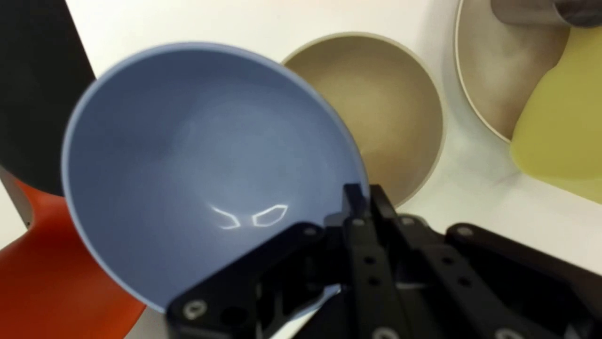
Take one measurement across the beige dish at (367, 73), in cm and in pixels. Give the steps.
True span: about 13.3 cm
Edges: (332, 35), (431, 171)
Span in the image = sqrt((431 - 332)^2 + (171 - 35)^2) = 168 px
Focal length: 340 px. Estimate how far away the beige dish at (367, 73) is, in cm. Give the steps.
Depth = focal length * true span / span in the image = 340 * 13.3 / 168 = 26.9 cm
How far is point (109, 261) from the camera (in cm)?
18.3
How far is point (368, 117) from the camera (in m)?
0.316
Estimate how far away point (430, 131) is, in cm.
27.9
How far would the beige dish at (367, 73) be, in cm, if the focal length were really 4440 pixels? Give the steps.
Depth = focal length * true span / span in the image = 4440 * 13.3 / 168 = 351.5 cm
